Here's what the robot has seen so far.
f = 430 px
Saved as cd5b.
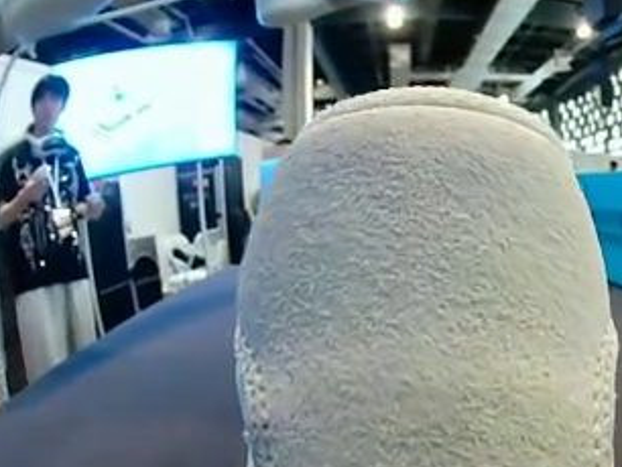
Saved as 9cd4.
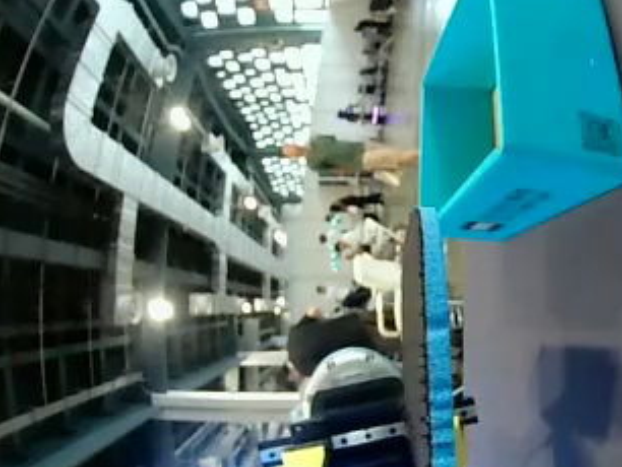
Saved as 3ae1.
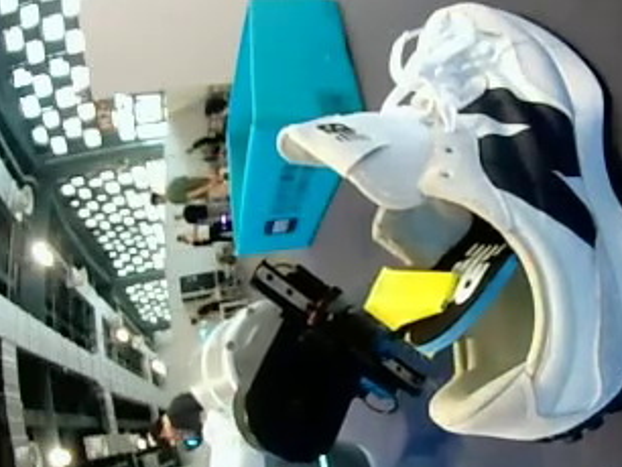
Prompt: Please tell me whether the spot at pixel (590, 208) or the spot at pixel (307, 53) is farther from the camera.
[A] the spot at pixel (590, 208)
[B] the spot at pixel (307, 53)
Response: [B] the spot at pixel (307, 53)

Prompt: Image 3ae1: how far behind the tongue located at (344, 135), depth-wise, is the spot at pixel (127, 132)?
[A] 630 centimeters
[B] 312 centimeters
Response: [A] 630 centimeters

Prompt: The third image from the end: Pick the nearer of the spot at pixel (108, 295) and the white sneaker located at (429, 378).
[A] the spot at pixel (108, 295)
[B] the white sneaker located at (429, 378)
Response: [B] the white sneaker located at (429, 378)

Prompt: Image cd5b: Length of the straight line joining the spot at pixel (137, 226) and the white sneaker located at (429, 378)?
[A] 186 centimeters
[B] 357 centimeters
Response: [B] 357 centimeters

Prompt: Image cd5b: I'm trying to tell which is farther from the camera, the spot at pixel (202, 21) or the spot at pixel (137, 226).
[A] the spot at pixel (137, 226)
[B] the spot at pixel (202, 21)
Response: [B] the spot at pixel (202, 21)

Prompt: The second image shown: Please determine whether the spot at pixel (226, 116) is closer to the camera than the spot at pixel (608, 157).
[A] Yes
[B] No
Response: [B] No

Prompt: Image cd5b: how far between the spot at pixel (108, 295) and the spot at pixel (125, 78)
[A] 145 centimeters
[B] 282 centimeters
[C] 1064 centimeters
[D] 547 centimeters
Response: [A] 145 centimeters

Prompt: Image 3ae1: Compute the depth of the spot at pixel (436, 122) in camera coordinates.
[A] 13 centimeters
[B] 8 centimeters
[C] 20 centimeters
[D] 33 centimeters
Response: [C] 20 centimeters

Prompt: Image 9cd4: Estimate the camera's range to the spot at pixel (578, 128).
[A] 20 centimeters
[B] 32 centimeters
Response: [B] 32 centimeters

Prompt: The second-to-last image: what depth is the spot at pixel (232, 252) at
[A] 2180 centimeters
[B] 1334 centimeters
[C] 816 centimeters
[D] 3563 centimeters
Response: [C] 816 centimeters

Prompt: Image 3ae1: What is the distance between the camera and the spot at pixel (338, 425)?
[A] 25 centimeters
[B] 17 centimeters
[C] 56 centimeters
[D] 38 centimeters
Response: [A] 25 centimeters

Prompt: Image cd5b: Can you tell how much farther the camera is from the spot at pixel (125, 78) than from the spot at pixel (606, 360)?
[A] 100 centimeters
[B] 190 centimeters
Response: [B] 190 centimeters

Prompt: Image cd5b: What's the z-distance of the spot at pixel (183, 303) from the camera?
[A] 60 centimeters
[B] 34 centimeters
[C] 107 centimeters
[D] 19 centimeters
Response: [A] 60 centimeters

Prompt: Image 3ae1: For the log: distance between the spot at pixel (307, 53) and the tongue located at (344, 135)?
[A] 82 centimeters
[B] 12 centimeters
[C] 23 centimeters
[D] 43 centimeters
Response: [D] 43 centimeters

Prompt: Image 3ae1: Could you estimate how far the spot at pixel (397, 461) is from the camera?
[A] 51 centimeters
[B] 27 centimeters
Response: [A] 51 centimeters

